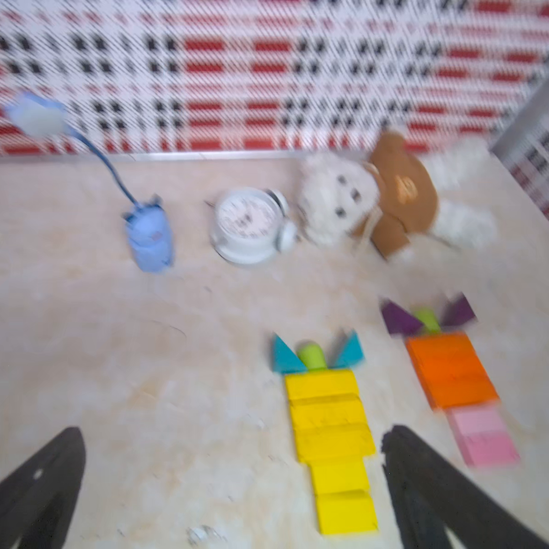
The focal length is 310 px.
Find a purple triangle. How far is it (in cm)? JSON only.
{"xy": [400, 321], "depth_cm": 42.2}
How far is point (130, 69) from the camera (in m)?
0.521
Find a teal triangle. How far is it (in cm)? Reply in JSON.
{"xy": [287, 363], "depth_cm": 38.2}
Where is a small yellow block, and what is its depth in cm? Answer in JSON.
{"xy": [345, 511], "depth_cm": 32.3}
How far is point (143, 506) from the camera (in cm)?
32.3
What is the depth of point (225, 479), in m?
0.341
